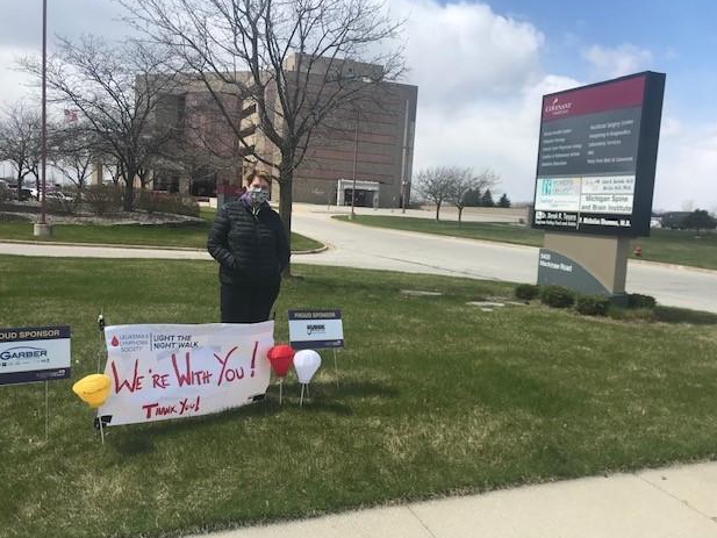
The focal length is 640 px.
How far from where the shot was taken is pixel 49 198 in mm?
31337

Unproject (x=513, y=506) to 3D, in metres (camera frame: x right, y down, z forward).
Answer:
(0.89, 1.36, 3.67)

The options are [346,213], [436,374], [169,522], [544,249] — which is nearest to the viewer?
[169,522]

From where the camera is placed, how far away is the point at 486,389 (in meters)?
5.60

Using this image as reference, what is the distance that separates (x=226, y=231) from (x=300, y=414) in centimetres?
152

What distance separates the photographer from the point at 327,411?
15.9 ft

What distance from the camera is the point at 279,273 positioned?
519 centimetres

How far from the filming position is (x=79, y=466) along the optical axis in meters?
3.78

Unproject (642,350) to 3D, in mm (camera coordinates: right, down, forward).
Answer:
(3404, 977, 7653)

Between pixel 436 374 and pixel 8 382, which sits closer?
pixel 8 382

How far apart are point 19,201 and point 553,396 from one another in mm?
33738

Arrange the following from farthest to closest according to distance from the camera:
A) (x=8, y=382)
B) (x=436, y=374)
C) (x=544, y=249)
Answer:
(x=544, y=249), (x=436, y=374), (x=8, y=382)

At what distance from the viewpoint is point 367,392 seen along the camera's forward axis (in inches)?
211

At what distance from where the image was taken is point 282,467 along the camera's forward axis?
3.87 metres

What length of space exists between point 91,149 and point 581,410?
2996 centimetres

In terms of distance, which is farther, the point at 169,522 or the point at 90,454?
the point at 90,454

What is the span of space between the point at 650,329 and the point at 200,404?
7.14 meters

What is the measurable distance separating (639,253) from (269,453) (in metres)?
29.6

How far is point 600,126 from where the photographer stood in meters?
10.4

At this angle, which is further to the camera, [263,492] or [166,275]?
[166,275]

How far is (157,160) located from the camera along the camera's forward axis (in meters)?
34.0

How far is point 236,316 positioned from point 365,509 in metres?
2.19

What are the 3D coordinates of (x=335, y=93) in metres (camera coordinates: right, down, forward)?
(-0.45, -3.39, 12.35)
